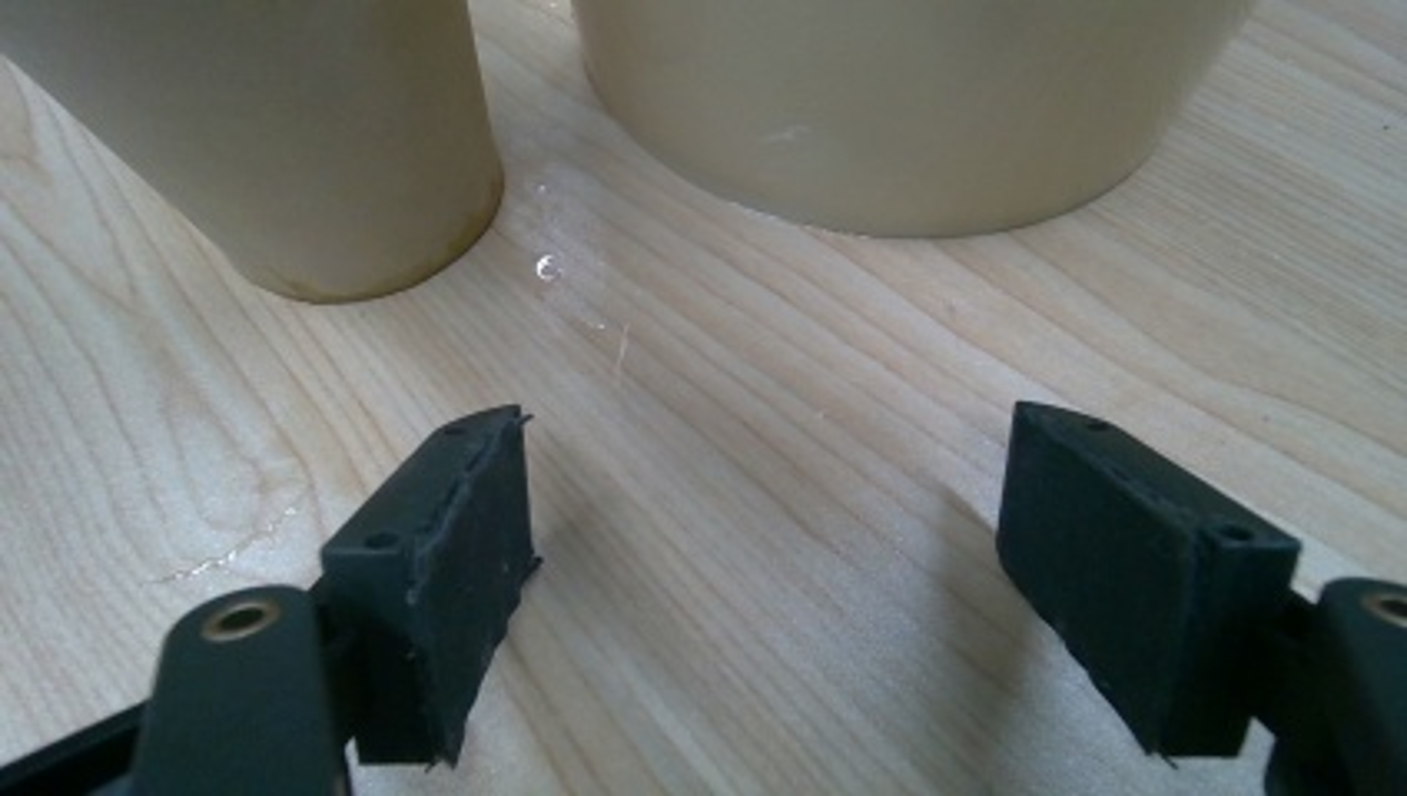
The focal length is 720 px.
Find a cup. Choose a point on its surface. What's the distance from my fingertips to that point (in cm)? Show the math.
Where the fingertips would meet: pixel (759, 439), depth ~ 11.2 cm
Cup: pixel (881, 117), depth ~ 11.4 cm
Ahead = object depth - fingertip depth = 11.4 - 11.2 = 0.2 cm
Right of the fingertips ~ 1.9 cm
Down from the fingertips ~ -5.1 cm
Straight-line distance = sqrt(ahead**2 + right**2 + down**2) = sqrt(0.2**2 + 1.9**2 + (-5.1)**2) = 5.4 cm
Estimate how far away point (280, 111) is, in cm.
9.2
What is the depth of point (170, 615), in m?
0.100
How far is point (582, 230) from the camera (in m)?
0.137
